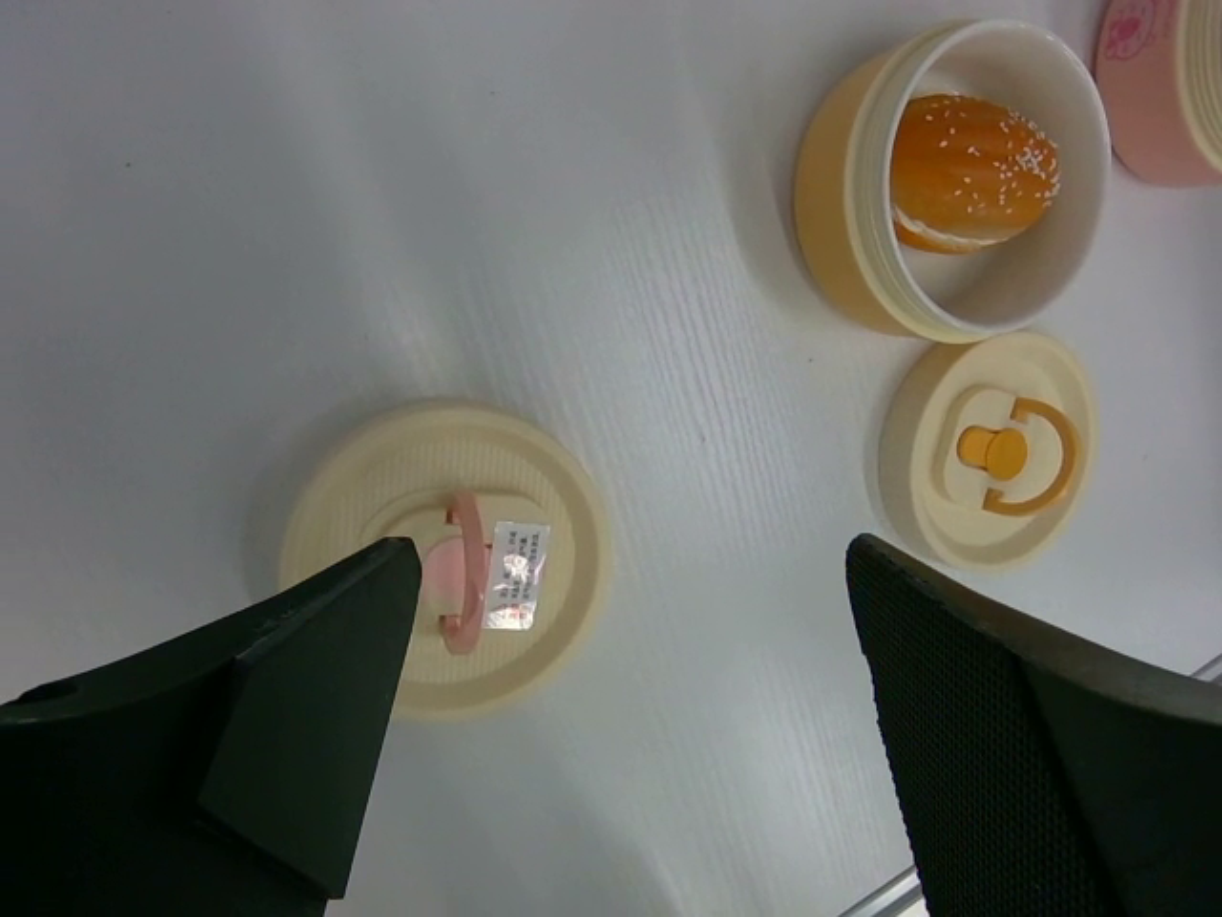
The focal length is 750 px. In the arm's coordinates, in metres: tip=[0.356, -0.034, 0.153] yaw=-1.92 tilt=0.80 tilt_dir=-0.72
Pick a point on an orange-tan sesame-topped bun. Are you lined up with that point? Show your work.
Orange-tan sesame-topped bun: at (974, 167)
Spot straight below the gripper: (510, 469)
Gap right in the image ≈ 0.157 m
Gap up in the image ≈ 0.103 m
Image right, in the arm's axes = (cos(yaw), sin(yaw)) = (cos(-1.92), sin(-1.92)) = (-0.342, -0.940)
Image up, in the arm's axes = (-sin(yaw), cos(yaw)) = (0.940, -0.342)
Move = gap right * image right + gap up * image up = 0.157 * (-0.342, -0.940) + 0.103 * (0.940, -0.342) = (0.043, -0.183) m
Target = tip + move = (0.356, -0.034) + (0.043, -0.183) = (0.399, -0.217) m
Length of the move = sqrt(0.043^2 + (-0.183)^2) = 0.188 m
Lined up (within 0.02 m)? 0.188 >= 0.02, so no
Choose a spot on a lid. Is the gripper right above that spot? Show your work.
Lid: at (434, 472)
Spot straight below the gripper: (510, 469)
Gap right in the image ≈ -0.027 m
Gap up in the image ≈ 0.000 m
Image right, in the arm's axes = (cos(yaw), sin(yaw)) = (cos(-1.92), sin(-1.92)) = (-0.342, -0.940)
Image up, in the arm's axes = (-sin(yaw), cos(yaw)) = (0.940, -0.342)
Move = gap right * image right + gap up * image up = -0.027 * (-0.342, -0.940) + 0.000 * (0.940, -0.342) = (0.009, 0.025) m
Target = tip + move = (0.356, -0.034) + (0.009, 0.025) = (0.365, -0.009) m
Length of the move = sqrt(0.009^2 + 0.025^2) = 0.027 m
Lined up (within 0.02 m)? 0.027 >= 0.02, so no
